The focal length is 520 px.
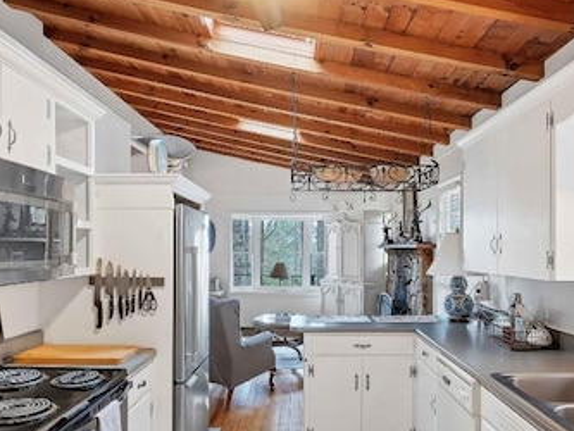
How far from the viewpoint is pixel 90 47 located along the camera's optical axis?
3650 millimetres

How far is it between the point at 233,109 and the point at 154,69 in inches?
40.5

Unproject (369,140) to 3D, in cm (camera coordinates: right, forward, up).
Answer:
(86, 536, 76)

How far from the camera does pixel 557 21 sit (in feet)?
7.30

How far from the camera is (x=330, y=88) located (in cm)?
399

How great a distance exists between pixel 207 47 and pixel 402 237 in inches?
112

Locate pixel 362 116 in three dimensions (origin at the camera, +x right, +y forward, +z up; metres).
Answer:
(0.67, 4.60, 0.86)

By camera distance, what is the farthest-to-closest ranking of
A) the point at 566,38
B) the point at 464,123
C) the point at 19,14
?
the point at 464,123 → the point at 19,14 → the point at 566,38

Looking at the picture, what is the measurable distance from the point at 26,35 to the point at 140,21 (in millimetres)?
669

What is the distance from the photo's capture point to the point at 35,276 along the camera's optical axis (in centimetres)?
216

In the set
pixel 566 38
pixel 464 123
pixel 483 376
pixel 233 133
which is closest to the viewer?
pixel 483 376

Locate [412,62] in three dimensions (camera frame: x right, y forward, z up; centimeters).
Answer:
(76, 315, 90)

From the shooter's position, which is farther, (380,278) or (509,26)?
(380,278)

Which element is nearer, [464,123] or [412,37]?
[412,37]

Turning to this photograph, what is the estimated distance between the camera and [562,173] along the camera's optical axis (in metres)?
2.43

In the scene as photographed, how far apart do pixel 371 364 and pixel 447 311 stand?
84 centimetres

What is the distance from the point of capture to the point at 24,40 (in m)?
3.21

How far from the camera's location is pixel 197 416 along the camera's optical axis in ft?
10.6

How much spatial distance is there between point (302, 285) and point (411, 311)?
2.69 metres

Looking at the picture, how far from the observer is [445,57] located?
2.75 m

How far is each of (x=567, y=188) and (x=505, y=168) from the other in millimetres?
599

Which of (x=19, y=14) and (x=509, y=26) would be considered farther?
(x=19, y=14)

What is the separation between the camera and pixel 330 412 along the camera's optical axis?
3.56 metres
